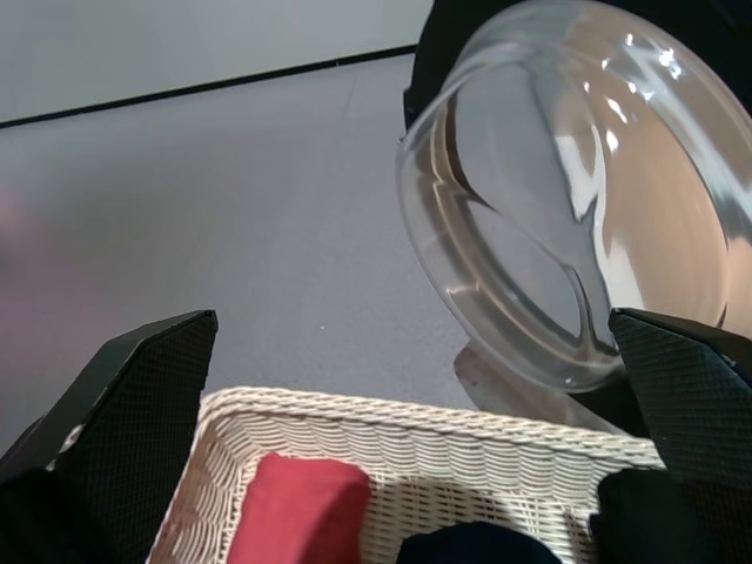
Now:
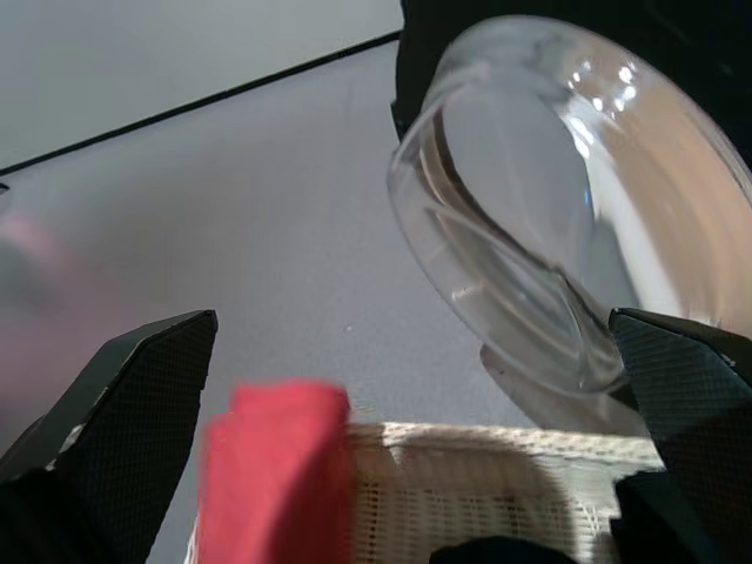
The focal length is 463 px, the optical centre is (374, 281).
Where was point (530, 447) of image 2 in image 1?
[518, 434]
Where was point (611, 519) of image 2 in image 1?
[591, 515]
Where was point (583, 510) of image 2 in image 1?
[561, 508]
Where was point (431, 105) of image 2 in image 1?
[451, 86]
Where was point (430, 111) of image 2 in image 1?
[449, 91]
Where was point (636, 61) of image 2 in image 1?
[671, 45]
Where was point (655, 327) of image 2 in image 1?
on the gripper
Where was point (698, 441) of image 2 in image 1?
on the gripper
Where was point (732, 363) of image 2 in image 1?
on the gripper
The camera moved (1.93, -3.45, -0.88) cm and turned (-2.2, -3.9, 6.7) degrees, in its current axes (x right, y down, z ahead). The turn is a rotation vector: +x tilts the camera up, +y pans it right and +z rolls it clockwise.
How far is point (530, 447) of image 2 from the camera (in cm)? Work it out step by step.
In image 1: (518, 434)
Lens distortion: small
With the camera's turn undone = (518, 434) rotated by (2.2, 3.9, -6.7) degrees = (568, 398)
Parallax in y = 398 - 447 = -49 px
Pixels from centre = 398 - 281 = 117 px
Depth = (focal length · move down - pixels from centre · move ahead) / parallax = (463 · (-3.45) - 117 · (-0.88)) / (-49) = (-1597.35 - (-102.96)) / (-49) = -1494.39 / (-49) = 30.5 cm
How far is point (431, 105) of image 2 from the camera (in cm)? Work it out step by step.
In image 1: (451, 86)
Lens distortion: small
With the camera's turn undone = (451, 86) rotated by (2.2, 3.9, -6.7) degrees = (460, 52)
Parallax in y = 52 - 105 = -53 px
Pixels from centre = 52 - 281 = -229 px
Depth = (focal length · move down - pixels from centre · move ahead) / parallax = (463 · (-3.45) - (-229) · (-0.88)) / (-53) = (-1597.35 - 201.52) / (-53) = -1798.87 / (-53) = 33.9 cm
